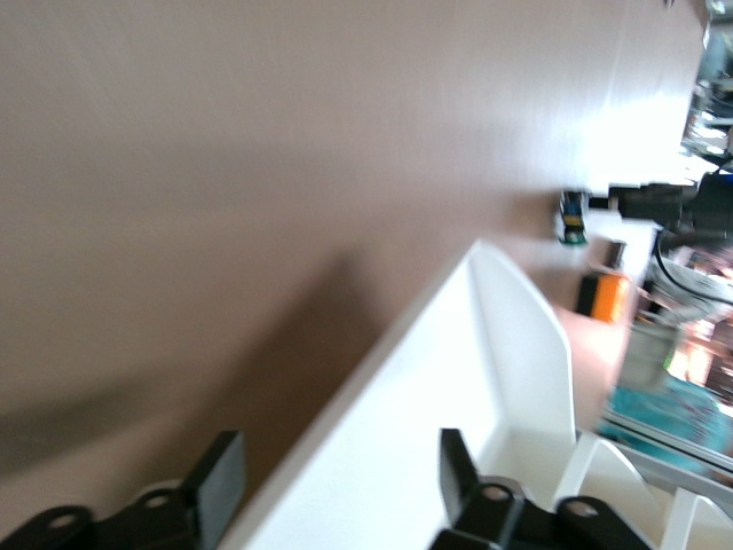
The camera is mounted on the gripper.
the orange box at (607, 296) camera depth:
31in
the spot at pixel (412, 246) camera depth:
15in
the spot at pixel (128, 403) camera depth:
9in
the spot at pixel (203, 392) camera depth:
10in
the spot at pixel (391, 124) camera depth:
12in
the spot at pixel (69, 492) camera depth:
8in
